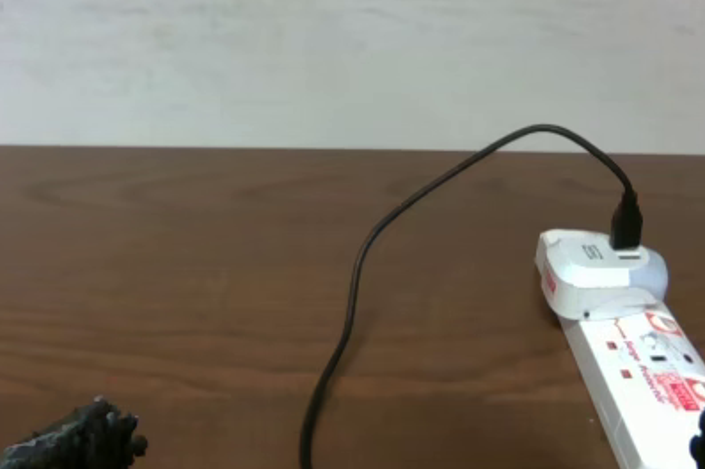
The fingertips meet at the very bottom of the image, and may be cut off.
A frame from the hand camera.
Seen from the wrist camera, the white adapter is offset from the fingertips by 13 centimeters to the right.
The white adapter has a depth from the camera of 30 centimeters.
